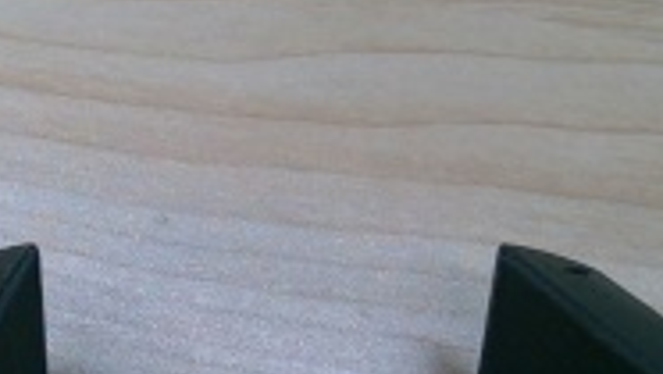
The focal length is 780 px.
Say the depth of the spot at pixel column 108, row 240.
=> about 11.3 centimetres
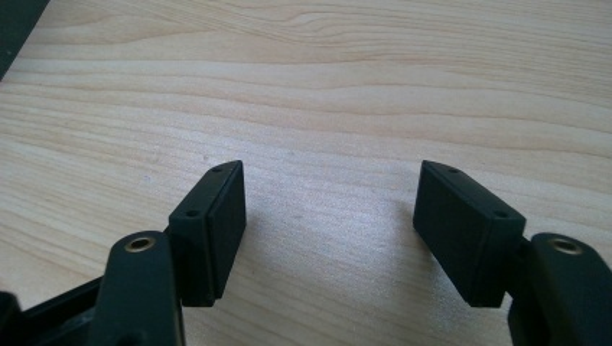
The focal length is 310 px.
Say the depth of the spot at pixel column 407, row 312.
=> about 9.2 centimetres
